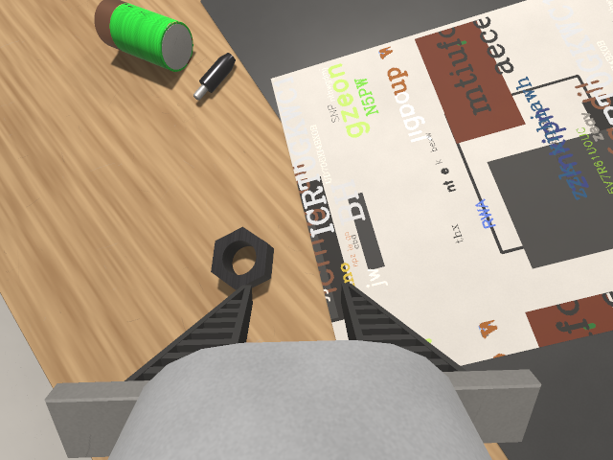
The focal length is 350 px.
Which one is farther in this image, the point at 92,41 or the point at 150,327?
the point at 92,41

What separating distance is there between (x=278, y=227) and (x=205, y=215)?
50mm

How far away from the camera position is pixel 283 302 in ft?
0.68

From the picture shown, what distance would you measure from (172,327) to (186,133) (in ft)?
0.44

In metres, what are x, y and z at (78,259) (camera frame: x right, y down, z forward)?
(-0.154, 0.020, 0.235)

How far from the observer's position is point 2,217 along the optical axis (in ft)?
0.83

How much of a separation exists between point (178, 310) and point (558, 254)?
8.80 inches

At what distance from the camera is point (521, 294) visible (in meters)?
0.19

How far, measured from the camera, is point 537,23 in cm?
22.9

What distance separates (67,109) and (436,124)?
0.893 feet

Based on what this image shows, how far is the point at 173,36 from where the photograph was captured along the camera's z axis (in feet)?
0.79

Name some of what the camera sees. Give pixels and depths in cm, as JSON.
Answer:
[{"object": "plug", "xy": [215, 75], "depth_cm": 24.4}, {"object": "battery", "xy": [144, 34], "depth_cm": 23.5}, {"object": "nut", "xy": [228, 253], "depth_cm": 21.0}]

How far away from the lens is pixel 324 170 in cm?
22.4

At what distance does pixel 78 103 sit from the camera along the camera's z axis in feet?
0.88

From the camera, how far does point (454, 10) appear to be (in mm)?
240

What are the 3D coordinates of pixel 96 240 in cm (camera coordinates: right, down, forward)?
(-14.3, 0.7, 23.6)

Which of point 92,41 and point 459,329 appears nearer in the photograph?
point 459,329
